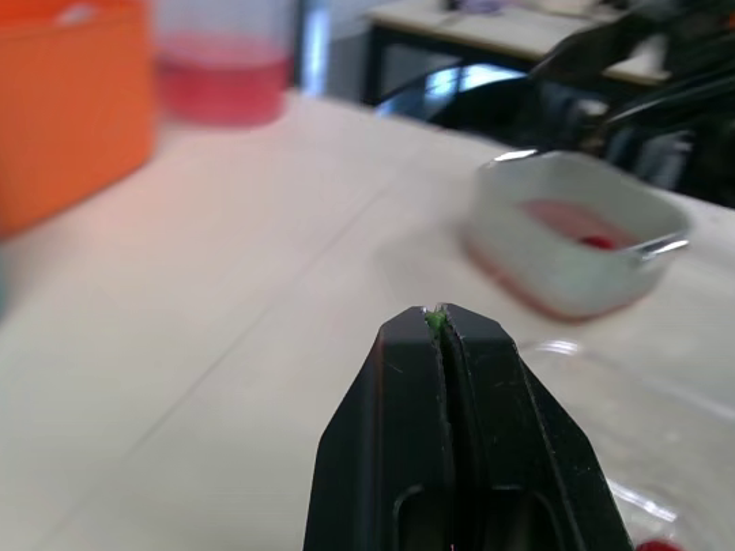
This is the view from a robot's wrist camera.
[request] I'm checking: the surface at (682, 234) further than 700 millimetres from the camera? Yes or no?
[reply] no
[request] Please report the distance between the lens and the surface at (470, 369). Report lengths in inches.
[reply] I'd estimate 2.7 inches.
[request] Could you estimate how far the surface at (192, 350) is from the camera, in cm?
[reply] 34.1 centimetres from the camera.
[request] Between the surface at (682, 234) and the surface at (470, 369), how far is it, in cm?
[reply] Just about 41.5 centimetres.
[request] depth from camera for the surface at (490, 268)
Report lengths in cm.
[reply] Somewhere near 46.5 centimetres.
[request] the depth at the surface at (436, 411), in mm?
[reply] It's roughly 63 millimetres from the lens.
